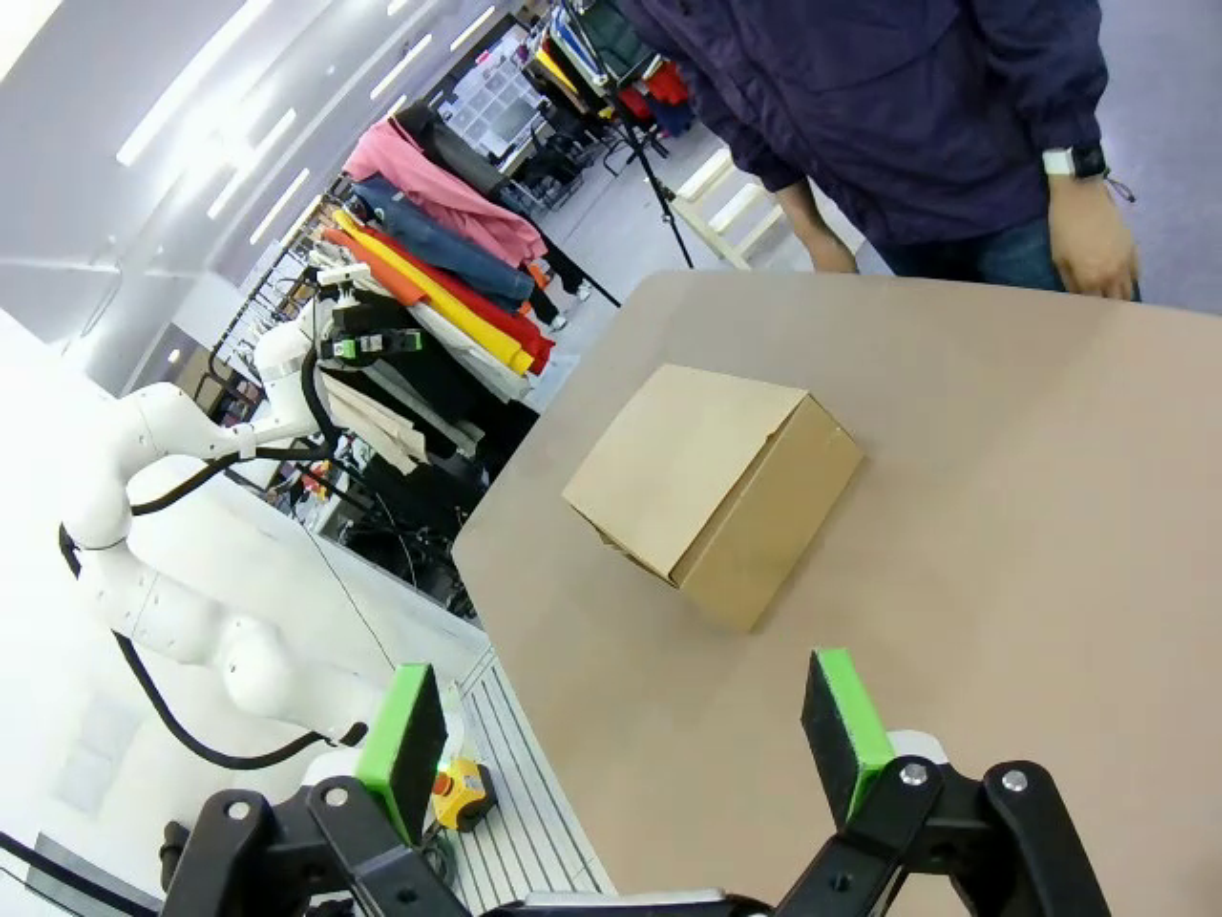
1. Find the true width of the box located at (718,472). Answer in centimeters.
18 cm.
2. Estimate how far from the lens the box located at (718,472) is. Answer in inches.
21 in.
